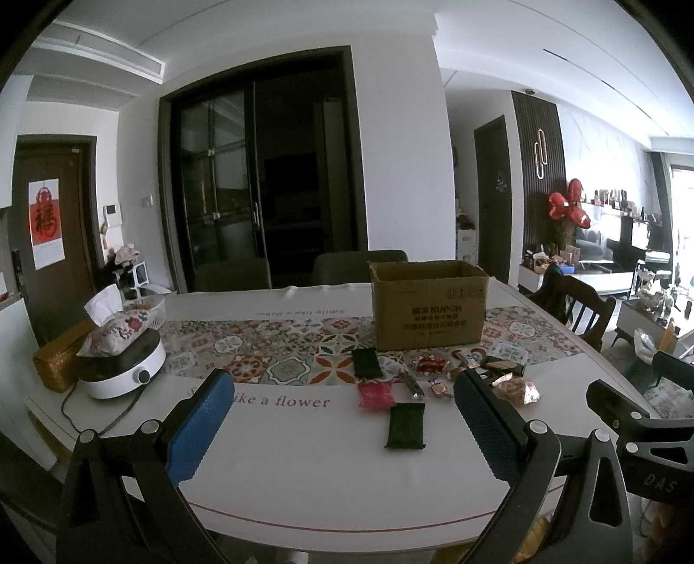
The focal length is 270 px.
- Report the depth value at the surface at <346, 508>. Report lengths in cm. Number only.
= 22.2
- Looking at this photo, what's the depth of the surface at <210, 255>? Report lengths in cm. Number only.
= 189.2
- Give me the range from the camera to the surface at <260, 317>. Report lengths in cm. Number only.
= 75.1
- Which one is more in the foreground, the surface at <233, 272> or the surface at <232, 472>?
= surface at <232, 472>
